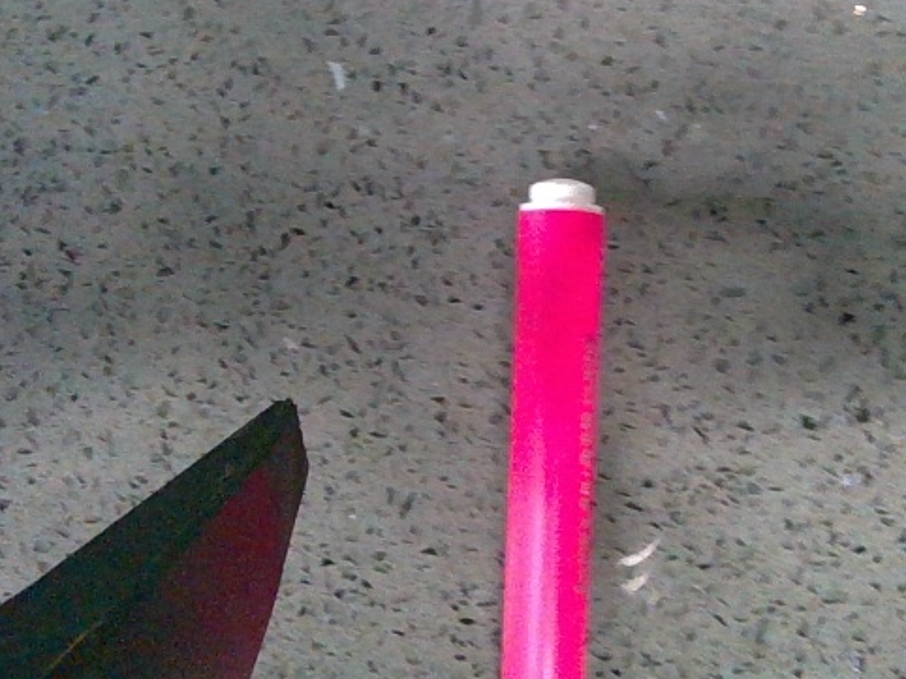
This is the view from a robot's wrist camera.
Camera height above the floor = 0.144 m
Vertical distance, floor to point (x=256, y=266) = 0.000 m
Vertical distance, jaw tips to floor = 0.043 m
